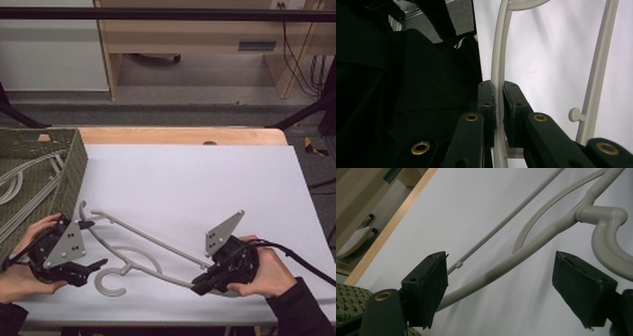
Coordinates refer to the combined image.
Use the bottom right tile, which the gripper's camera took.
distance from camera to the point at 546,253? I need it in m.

Roughly 0.221 m.

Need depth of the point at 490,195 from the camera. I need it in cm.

Roughly 32.8 cm.

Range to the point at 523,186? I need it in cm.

Roughly 30.3 cm.

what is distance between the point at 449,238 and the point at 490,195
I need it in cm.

Roughly 12.9 cm.

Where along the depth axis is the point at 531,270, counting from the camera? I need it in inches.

Roughly 8.5 in.

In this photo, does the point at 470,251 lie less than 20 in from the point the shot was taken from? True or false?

True.

